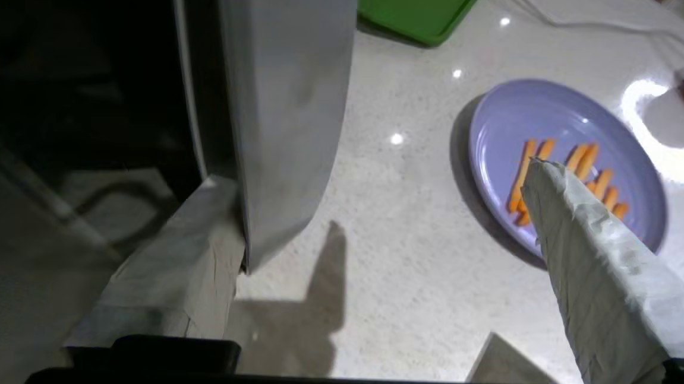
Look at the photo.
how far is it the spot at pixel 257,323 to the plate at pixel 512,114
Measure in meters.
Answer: 0.291 meters
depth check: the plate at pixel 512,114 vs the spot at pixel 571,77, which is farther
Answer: the spot at pixel 571,77
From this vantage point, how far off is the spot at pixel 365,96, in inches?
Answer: 13.0 inches
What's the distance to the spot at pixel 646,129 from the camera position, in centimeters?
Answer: 41.8 centimeters
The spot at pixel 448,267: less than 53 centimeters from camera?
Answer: yep
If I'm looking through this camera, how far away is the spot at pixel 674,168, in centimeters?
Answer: 40.2 centimeters
